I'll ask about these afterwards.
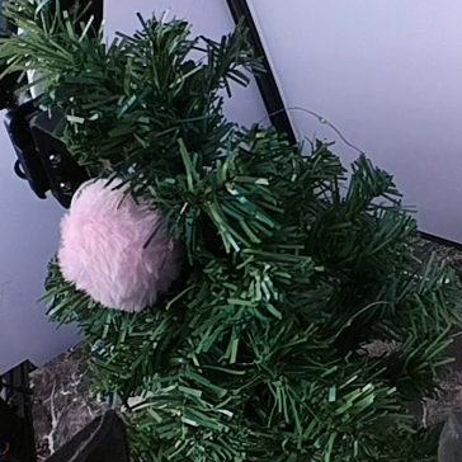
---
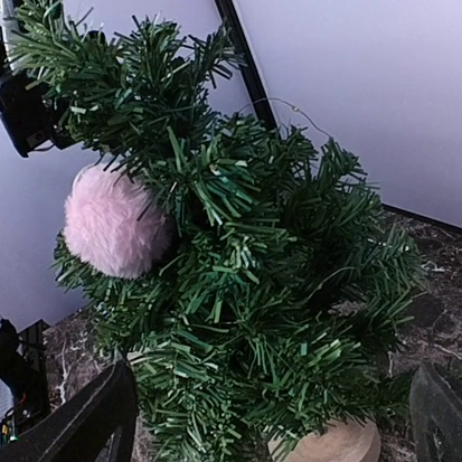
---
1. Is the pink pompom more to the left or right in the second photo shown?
Left.
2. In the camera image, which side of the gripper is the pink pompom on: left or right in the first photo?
Left.
